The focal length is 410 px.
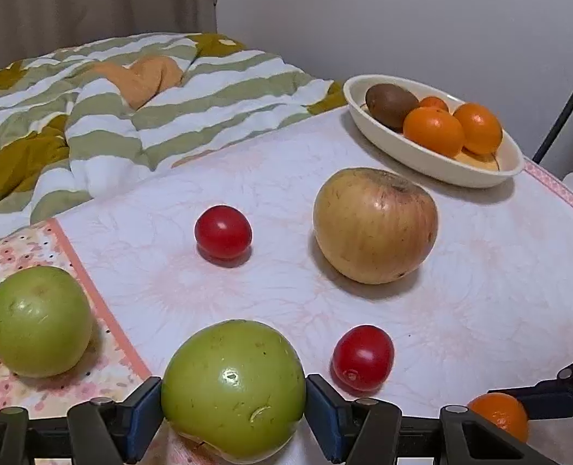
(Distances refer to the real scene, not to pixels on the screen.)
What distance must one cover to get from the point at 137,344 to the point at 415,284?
0.169 meters

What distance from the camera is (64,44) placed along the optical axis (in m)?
1.101

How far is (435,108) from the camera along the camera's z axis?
1.165ft

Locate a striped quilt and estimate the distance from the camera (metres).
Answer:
(72, 121), 0.609 metres

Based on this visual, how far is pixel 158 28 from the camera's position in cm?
134.0

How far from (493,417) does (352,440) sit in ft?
0.309

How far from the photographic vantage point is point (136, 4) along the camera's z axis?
1222mm

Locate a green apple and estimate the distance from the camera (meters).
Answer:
(234, 390), 0.118 meters

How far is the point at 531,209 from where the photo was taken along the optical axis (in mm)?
362

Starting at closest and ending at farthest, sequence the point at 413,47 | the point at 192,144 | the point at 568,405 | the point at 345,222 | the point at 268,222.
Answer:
1. the point at 568,405
2. the point at 345,222
3. the point at 268,222
4. the point at 192,144
5. the point at 413,47

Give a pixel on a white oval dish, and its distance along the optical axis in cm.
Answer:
(481,173), 31.6 cm

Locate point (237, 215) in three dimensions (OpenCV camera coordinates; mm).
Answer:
(-28, -10, 233)

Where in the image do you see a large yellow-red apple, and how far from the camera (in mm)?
[375,225], 203 mm

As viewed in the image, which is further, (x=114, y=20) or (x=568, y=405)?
(x=114, y=20)

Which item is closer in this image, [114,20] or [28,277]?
[28,277]

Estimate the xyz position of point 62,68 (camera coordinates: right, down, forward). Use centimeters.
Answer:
(-52.7, -42.6, 83.7)

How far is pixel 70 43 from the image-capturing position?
3.663ft

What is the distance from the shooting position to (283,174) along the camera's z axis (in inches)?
12.24

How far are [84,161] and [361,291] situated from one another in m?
0.442

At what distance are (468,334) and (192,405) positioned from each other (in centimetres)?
17.9

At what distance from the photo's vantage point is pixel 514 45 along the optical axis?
2.363ft
